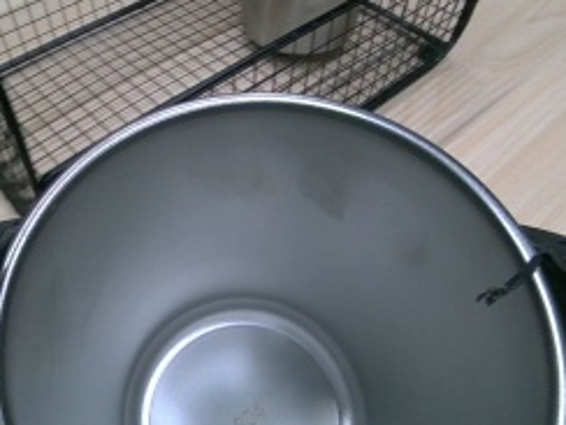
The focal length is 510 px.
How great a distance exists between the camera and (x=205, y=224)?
10.0 centimetres

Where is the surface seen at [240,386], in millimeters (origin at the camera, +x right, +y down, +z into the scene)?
(-10, 38, 108)

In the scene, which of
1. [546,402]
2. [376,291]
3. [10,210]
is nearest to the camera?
[546,402]

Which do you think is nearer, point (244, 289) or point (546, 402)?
point (546, 402)

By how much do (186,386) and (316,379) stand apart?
1.11 inches

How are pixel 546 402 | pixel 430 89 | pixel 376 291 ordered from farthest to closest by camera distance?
1. pixel 430 89
2. pixel 376 291
3. pixel 546 402

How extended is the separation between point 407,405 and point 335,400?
1.6cm

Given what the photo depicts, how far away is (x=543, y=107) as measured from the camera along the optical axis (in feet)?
1.250

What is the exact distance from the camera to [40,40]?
0.379 meters

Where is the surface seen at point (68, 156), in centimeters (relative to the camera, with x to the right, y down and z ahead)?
(-13.7, -3.6, 30.7)

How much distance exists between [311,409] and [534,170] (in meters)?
0.289

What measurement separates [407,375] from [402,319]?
0.42 inches

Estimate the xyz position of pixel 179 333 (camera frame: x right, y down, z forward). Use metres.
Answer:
(-0.023, 0.027, 0.110)

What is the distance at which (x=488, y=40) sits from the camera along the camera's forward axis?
42.4 centimetres

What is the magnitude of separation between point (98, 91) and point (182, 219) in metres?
0.287

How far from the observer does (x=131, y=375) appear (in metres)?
0.099

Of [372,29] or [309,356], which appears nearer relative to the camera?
[309,356]

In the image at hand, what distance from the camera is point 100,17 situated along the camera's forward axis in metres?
0.403

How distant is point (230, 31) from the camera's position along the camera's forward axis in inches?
15.85

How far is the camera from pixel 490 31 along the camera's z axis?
43.2cm

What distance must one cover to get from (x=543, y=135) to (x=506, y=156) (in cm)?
3.7

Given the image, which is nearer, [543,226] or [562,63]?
[543,226]

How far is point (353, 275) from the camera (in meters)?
0.104
